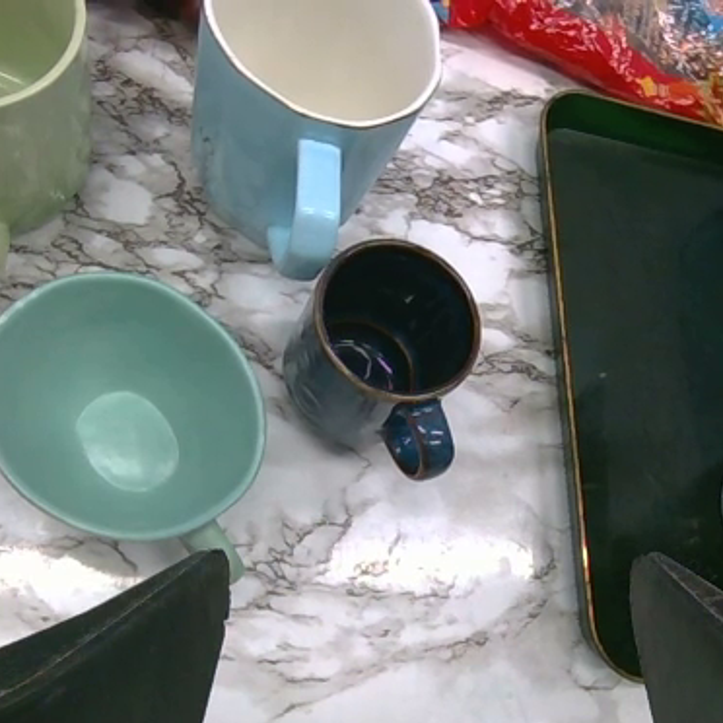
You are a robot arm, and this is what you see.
Pushing the mug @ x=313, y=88 to the tray @ x=681, y=286 moves it, in depth from the camera, farther
The side of the image the mug must move toward to reach the teal cup @ x=115, y=399 is the left.
The correct sideways move for the gripper to line up with the dark blue cup @ x=387, y=339 is to the left.
Best lateral move for the gripper to line up with the tray @ x=681, y=286: right.
The tray @ x=681, y=286 is the target; the vertical direction the teal cup @ x=115, y=399 needs to travel in the image is up.
The way the teal cup @ x=115, y=399 must go, vertically in the frame, to land at the mug is up.
